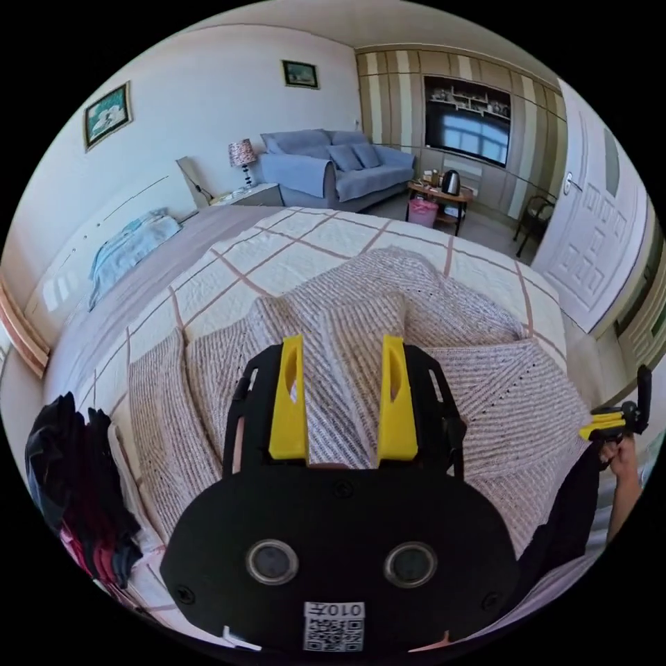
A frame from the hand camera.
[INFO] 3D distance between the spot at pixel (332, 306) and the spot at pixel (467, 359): 21.7 cm
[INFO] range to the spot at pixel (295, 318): 30.7 cm
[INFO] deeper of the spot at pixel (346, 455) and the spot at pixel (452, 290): The spot at pixel (452, 290)
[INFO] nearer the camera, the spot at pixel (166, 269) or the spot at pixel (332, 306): The spot at pixel (332, 306)
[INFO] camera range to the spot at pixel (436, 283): 32.4 cm
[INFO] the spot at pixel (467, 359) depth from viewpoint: 20.8 cm
